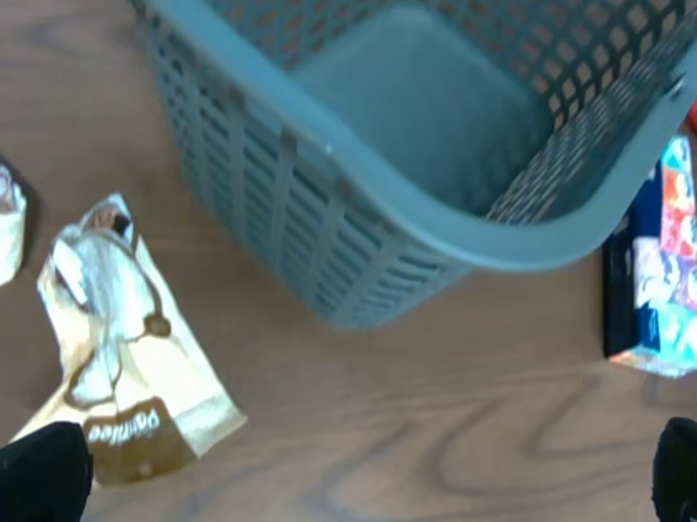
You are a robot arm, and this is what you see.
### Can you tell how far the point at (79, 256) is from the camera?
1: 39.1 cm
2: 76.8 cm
1: 39.1 cm

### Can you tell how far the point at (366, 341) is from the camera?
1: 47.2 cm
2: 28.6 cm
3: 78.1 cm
1: 47.2 cm

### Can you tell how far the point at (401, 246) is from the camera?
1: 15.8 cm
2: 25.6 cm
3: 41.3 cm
2: 25.6 cm

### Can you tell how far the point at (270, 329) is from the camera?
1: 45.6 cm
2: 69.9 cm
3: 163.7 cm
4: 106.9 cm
1: 45.6 cm

